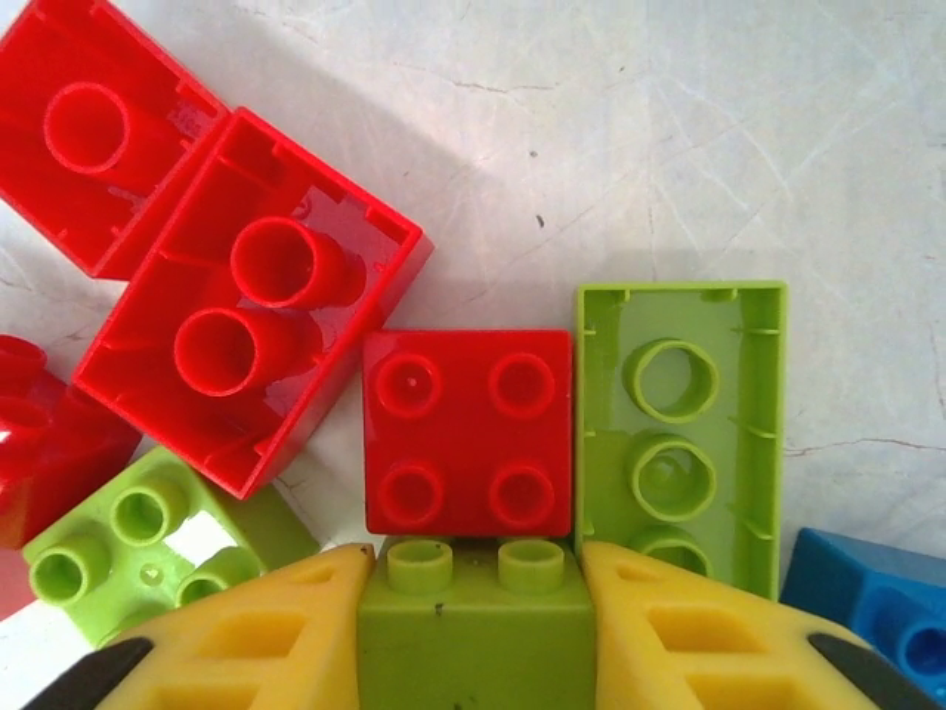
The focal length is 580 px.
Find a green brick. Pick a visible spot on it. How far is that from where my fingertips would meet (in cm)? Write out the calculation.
Where the fingertips would meet: at (475, 576), depth ≈ 9.3 cm
Green brick: at (473, 607), depth ≈ 7.4 cm
Forward = object depth - fingertip depth = 7.4 - 9.3 = -1.9 cm
Right of the fingertips ≈ -0.1 cm
Down from the fingertips ≈ -0.3 cm
Total distance = sqrt(forward^2 + right^2 + down^2) = sqrt((-1.9)^2 + (-0.1)^2 + (-0.3)^2) = 1.9 cm
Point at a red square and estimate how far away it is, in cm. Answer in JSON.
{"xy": [467, 429], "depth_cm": 8.4}
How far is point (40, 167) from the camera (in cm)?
8.5
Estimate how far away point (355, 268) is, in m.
0.098
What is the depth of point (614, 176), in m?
0.102
